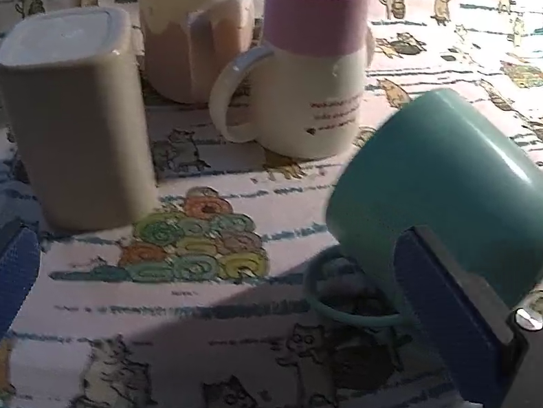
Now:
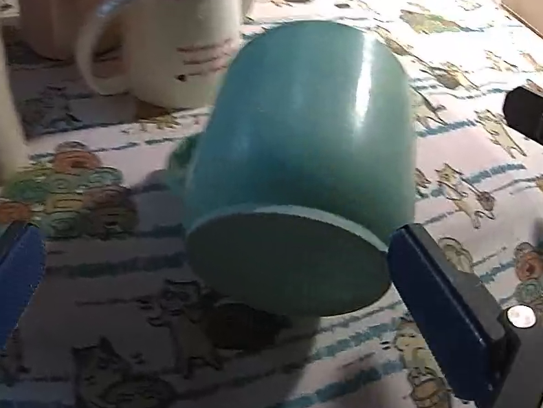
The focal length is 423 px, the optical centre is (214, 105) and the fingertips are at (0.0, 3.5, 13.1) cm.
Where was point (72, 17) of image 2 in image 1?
[208, 68]
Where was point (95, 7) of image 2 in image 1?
[231, 59]
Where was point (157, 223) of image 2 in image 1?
[287, 270]
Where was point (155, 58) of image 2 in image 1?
[287, 111]
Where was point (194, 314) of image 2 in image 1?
[319, 355]
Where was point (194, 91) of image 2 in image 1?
[321, 144]
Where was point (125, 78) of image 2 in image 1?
[254, 127]
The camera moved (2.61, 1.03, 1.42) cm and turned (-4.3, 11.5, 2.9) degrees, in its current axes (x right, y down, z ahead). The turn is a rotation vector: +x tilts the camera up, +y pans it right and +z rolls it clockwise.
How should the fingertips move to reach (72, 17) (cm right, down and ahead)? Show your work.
Same point in image 1: (208, 68)
Lens distortion: too large to triangulate
Depth ≈ 22.7 cm
Right of the camera ≈ -8.0 cm
Down from the camera ≈ -5.0 cm
From the fingertips = (right, down, depth) - fingertips = (-8.0, -5.0, 22.7) - (0.0, 3.5, 13.1) = (-8.0, -8.5, 9.6) cm
If I closed now, would that point be between the fingertips? no
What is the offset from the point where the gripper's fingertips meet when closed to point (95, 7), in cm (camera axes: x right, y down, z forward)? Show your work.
Same point in image 1: (231, 59)
Lens distortion: too large to triangulate
Depth ≈ 23.1 cm
Right of the camera ≈ -6.8 cm
Down from the camera ≈ -5.6 cm
From the fingertips = (right, down, depth) - fingertips = (-6.8, -5.6, 23.1) - (0.0, 3.5, 13.1) = (-6.8, -9.1, 10.0) cm
If I closed now, would that point be between the fingertips? no
